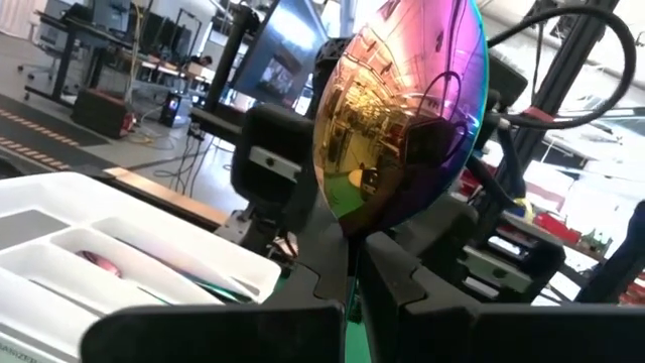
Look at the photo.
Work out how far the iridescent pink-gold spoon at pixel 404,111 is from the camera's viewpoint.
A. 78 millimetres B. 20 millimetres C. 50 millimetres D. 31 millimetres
A

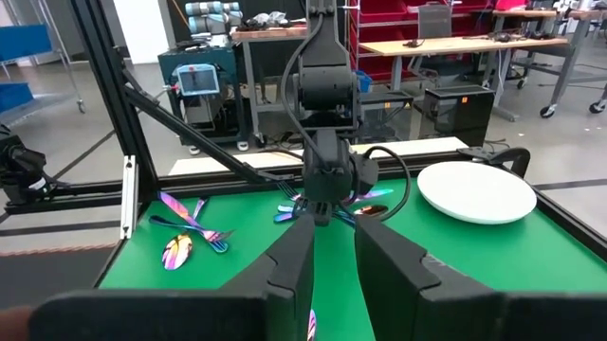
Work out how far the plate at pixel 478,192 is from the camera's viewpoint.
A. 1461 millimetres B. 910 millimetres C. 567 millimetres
C

